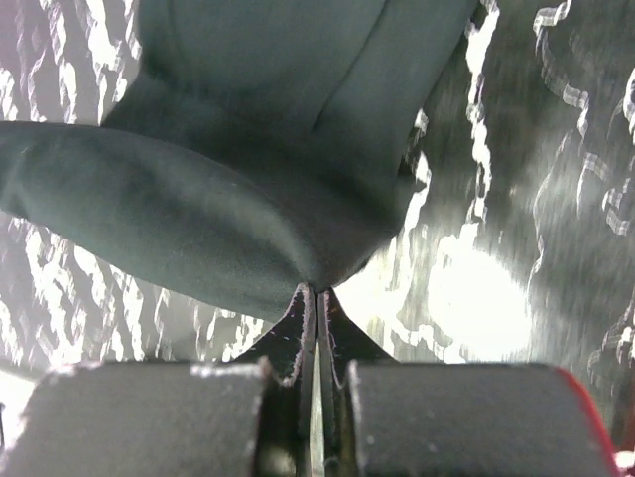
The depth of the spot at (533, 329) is 263 mm.
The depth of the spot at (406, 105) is 250 mm.
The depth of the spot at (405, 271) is 289 mm.
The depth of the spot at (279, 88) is 276 mm.
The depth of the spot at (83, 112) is 376 mm.
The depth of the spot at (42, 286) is 483 mm.
